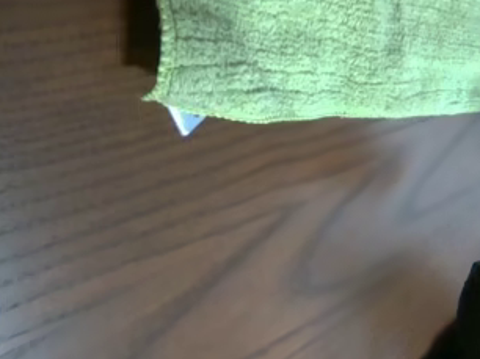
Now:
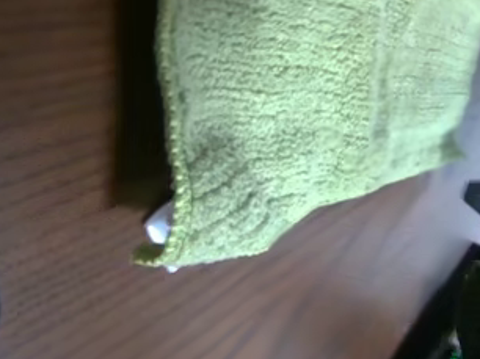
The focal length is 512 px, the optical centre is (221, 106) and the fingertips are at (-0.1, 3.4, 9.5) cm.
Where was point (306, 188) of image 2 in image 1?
[314, 90]
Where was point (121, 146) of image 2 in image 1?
[131, 12]
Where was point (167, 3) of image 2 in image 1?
out of view
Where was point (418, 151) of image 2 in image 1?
[454, 90]
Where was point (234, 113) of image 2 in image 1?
[232, 3]
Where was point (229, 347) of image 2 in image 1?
[254, 232]
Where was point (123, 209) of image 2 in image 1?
[138, 69]
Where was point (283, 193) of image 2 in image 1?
[288, 88]
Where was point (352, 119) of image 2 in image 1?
[358, 31]
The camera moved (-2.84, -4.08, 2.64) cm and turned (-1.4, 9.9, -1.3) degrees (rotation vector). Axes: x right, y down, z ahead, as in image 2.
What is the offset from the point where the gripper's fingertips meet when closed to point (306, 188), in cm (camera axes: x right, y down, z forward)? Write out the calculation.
Same point in image 1: (314, 90)
Lens distortion: small
With the camera's turn undone = (314, 90) rotated by (1.4, -9.9, 1.3) degrees = (225, 79)
Parallax in y = 79 - 188 = -109 px
Pixels from centre = 79 - 106 = -27 px
Depth = (focal length · move down - pixels from centre · move ahead) / parallax = (512 · (-4.08) - (-27) · 2.64) / (-109) = (-2088.96 - (-71.28)) / (-109) = -2017.68 / (-109) = 18.5 cm
Right of the camera = (x - centre x) · depth / focal length = (306 - 221) · 18.5 / 512 = 3.1 cm
Down from the camera = (y - centre y) · depth / focal length = (188 - 106) · 18.5 / 512 = 3.0 cm
From the fingertips = (right, down, depth) - fingertips = (3.1, 3.0, 18.5) - (-0.1, 3.4, 9.5) = (3.2, -0.4, 9.0) cm
If I closed now, would that point be between the fingertips? no
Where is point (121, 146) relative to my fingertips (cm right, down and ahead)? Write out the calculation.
Same point in image 1: (131, 12)
Lens distortion: small
With the camera's turn undone = (131, 12) rotated by (1.4, -9.9, 1.3) degrees = (38, -9)
Parallax in y = -9 - 146 = -155 px
Pixels from centre = -9 - 106 = -115 px
Depth = (focal length · move down - pixels from centre · move ahead) / parallax = (512 · (-4.08) - (-115) · 2.64) / (-155) = (-2088.96 - (-303.6)) / (-155) = -1785.36 / (-155) = 11.5 cm
Right of the camera = (x - centre x) · depth / focal length = (121 - 221) · 11.5 / 512 = -2.2 cm
Down from the camera = (y - centre y) · depth / focal length = (146 - 106) · 11.5 / 512 = 0.9 cm
From the fingertips = (right, down, depth) - fingertips = (-2.2, 0.9, 11.5) - (-0.1, 3.4, 9.5) = (-2.1, -2.5, 2.0) cm
If I closed now, would that point be between the fingertips? no
